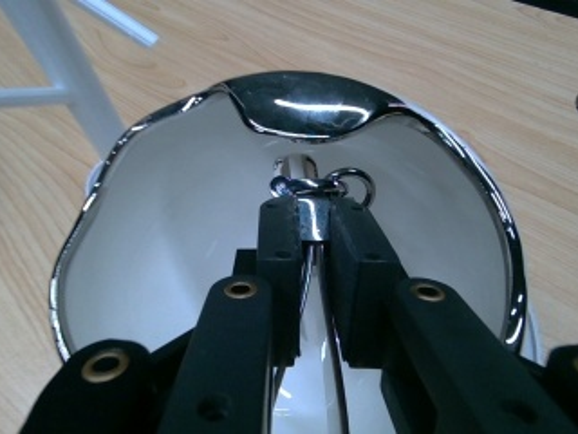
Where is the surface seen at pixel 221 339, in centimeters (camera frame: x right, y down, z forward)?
(-1.0, 1.9, 6.0)

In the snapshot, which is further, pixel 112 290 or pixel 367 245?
pixel 112 290

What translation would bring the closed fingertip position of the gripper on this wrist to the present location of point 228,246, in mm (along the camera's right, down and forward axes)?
(-32, 6, 54)

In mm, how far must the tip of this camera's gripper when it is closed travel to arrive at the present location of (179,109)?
59

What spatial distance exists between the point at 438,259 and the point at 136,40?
0.440 feet

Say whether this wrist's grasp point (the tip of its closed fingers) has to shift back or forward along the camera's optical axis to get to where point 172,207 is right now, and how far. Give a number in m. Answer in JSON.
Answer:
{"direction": "forward", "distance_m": 0.045}

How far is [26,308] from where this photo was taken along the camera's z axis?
0.684 feet

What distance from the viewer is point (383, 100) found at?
0.103m

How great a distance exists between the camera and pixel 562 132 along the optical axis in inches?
9.55

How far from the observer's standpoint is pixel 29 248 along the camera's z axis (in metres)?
0.230

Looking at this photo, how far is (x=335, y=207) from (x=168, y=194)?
0.257 feet

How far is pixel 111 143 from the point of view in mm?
203

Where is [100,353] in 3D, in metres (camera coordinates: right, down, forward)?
(-0.029, 0.021, 0.059)

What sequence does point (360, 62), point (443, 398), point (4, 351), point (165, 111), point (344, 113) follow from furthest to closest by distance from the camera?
point (360, 62) → point (4, 351) → point (165, 111) → point (344, 113) → point (443, 398)

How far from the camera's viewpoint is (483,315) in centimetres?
10.1

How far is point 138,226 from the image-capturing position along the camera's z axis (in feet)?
0.491

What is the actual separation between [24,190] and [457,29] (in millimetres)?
340

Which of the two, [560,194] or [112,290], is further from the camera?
[560,194]

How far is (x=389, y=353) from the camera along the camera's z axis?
7.7cm

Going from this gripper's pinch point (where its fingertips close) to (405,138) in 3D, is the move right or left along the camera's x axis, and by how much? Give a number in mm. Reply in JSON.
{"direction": "right", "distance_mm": 26}

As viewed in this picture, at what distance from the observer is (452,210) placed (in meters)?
0.112

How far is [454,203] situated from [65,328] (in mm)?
115

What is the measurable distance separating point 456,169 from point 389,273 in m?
0.044

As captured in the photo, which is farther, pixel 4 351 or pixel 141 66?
pixel 141 66

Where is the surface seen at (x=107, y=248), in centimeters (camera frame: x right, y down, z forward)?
(-6.3, 1.1, 13.4)

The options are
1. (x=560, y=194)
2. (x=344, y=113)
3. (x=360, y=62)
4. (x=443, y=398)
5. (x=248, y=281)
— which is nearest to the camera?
(x=443, y=398)

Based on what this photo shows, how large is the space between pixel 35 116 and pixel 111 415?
1.059 ft
